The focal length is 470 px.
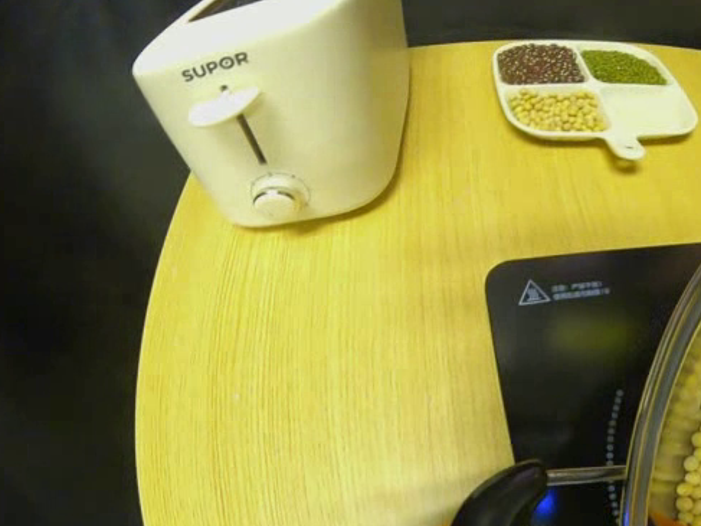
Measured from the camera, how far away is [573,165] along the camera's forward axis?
0.279m

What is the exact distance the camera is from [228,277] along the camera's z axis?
0.296 meters

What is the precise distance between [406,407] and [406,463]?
32 millimetres

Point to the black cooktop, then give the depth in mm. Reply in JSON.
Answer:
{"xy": [563, 346], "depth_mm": 173}

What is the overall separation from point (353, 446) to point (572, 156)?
25.0cm

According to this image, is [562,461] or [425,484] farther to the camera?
[425,484]

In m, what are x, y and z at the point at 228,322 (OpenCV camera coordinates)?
(-0.077, 0.037, 0.276)

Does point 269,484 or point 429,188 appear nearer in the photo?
point 269,484

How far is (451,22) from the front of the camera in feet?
1.448

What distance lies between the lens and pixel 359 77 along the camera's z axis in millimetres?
222

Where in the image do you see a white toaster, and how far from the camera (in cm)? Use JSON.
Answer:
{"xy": [284, 88], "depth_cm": 20.8}

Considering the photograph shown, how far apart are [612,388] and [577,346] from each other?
2.5 cm

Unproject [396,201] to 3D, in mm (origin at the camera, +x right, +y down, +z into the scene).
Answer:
(28, -44, 293)

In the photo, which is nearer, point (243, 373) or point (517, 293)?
point (517, 293)

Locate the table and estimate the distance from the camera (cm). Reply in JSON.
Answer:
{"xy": [311, 376], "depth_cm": 24.1}

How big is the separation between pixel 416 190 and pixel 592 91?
0.554ft

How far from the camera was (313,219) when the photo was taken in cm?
30.2

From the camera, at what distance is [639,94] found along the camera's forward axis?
0.293 meters

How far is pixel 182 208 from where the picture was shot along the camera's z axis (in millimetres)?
349

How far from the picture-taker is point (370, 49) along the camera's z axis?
0.745ft
